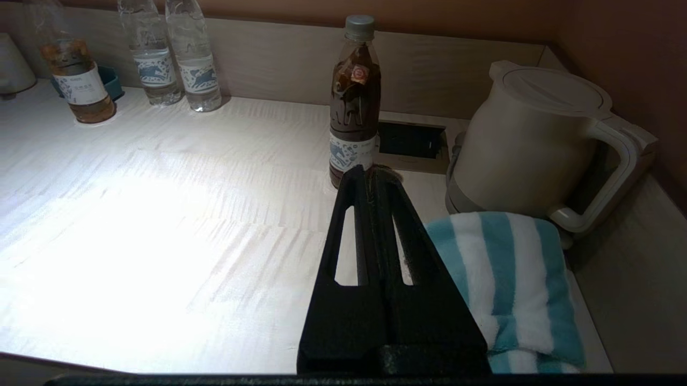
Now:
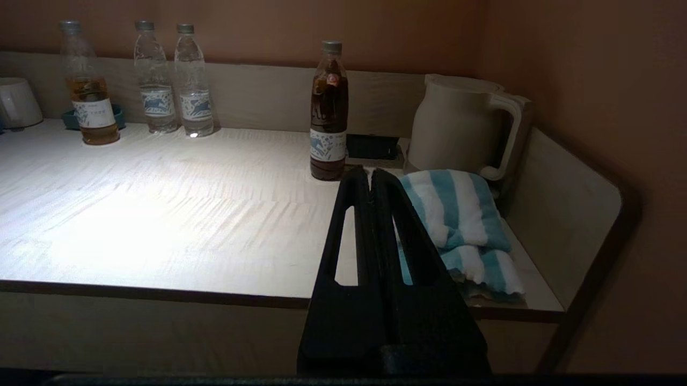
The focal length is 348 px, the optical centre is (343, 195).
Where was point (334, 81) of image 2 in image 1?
[361, 77]
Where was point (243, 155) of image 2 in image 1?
[253, 144]
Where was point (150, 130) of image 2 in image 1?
[150, 100]
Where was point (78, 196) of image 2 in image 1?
[59, 208]
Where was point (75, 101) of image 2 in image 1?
[55, 74]
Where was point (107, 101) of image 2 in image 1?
[93, 71]
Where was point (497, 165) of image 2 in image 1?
[579, 209]
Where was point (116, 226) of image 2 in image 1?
[95, 261]
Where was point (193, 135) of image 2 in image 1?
[198, 109]
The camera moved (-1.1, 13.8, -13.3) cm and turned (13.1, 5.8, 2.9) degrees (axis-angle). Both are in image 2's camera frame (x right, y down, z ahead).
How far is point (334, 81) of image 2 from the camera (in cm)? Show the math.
Same point in image 1: (361, 77)
Lens distortion: small
Without the rotation = (361, 77) rotated by (-13.1, -5.8, -2.9) degrees = (322, 161)
Shift in y = 161 - 81 = 80 px
Pixels from centre = 161 - 195 = -34 px
Depth = (focal length * move down - pixels from centre * move ahead) / shift = (348 * 13.8 - (-34) * (-13.3)) / 80 = (4802.4 - 452.2) / 80 = 4350.2 / 80 = 54.4 cm
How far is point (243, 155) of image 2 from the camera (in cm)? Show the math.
Same point in image 1: (253, 144)
Lens distortion: small
Without the rotation = (253, 144) rotated by (-13.1, -5.8, -2.9) degrees = (214, 229)
Shift in y = 229 - 155 = 74 px
Pixels from centre = 229 - 195 = 34 px
Depth = (focal length * move down - pixels from centre * move ahead) / shift = (348 * 13.8 - 34 * (-13.3)) / 74 = (4802.4 - (-452.2)) / 74 = 5254.6 / 74 = 71.0 cm
